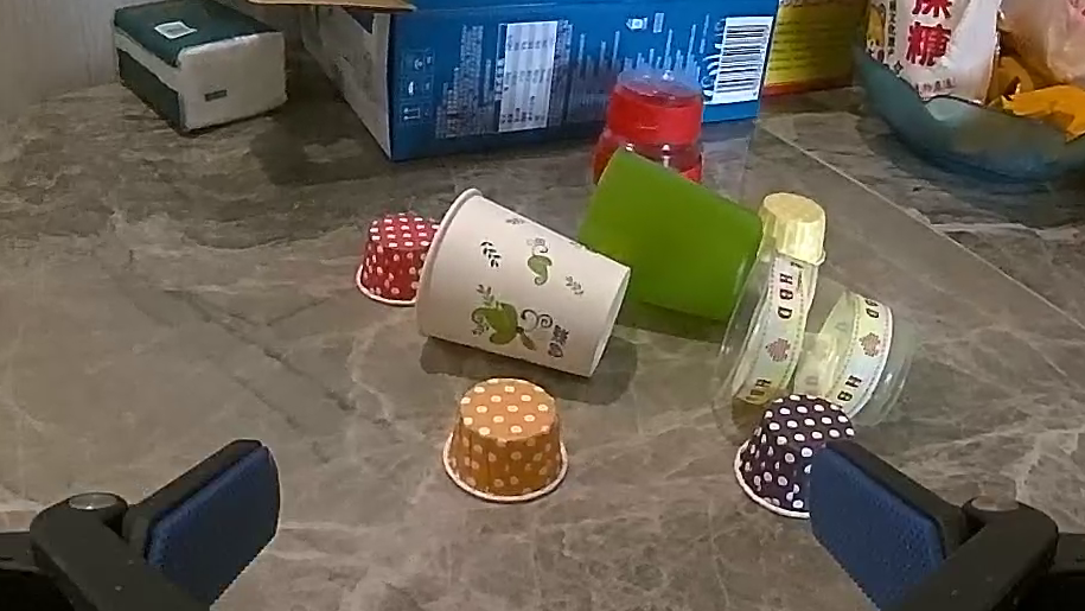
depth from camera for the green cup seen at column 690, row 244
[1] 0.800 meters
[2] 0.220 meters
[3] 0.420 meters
[3] 0.420 meters
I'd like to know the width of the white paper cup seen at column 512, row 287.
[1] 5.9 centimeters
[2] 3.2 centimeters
[1] 5.9 centimeters
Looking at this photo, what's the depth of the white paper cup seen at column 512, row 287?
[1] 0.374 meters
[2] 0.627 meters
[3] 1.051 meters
[1] 0.374 meters
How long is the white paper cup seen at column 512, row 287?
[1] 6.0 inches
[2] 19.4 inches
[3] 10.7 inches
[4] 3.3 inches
[4] 3.3 inches
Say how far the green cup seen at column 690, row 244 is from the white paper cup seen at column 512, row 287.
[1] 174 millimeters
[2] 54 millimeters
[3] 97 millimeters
[3] 97 millimeters
